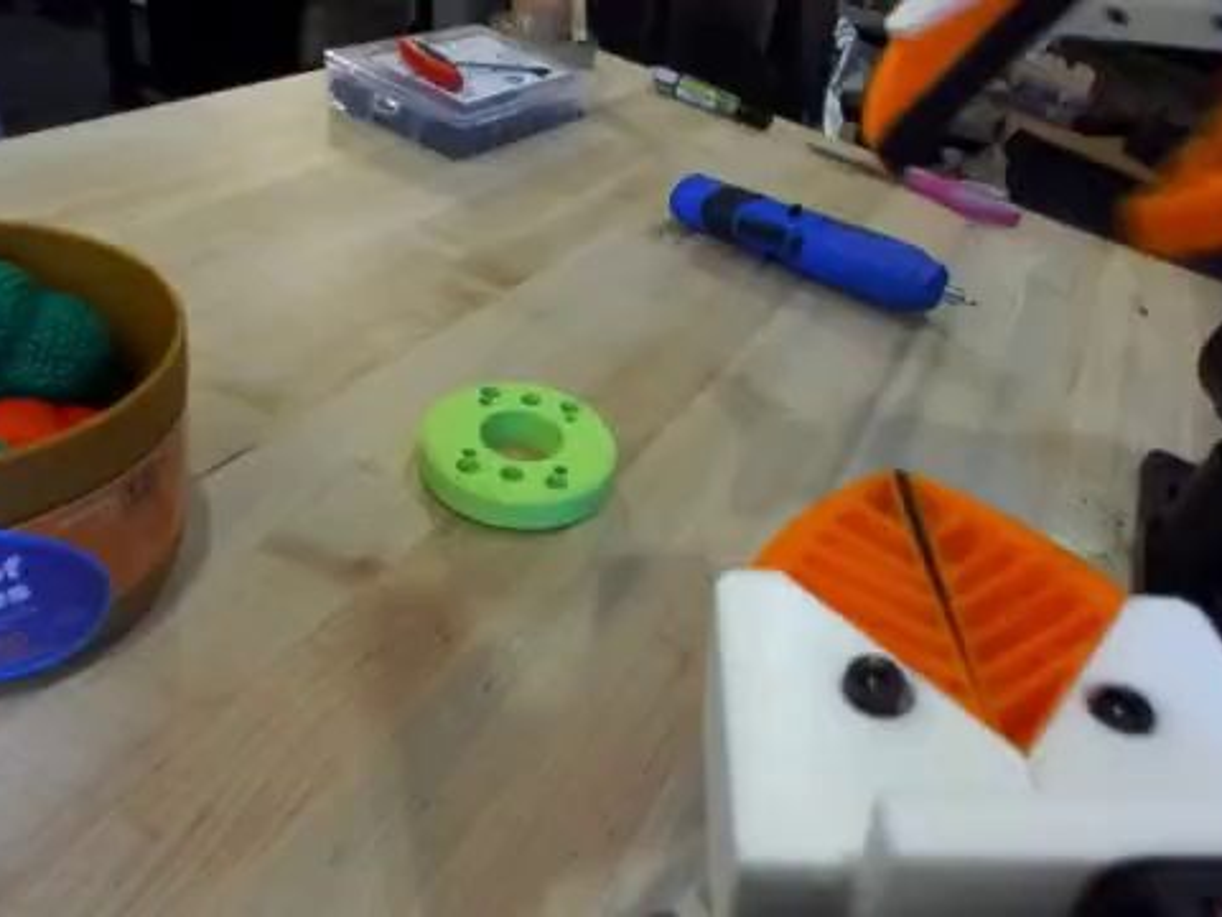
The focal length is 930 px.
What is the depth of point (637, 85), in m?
0.946
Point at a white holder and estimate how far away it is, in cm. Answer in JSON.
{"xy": [983, 762], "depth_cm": 10.1}
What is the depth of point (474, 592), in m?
0.368
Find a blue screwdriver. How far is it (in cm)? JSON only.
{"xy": [808, 248], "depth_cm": 64.9}
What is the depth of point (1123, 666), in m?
0.116
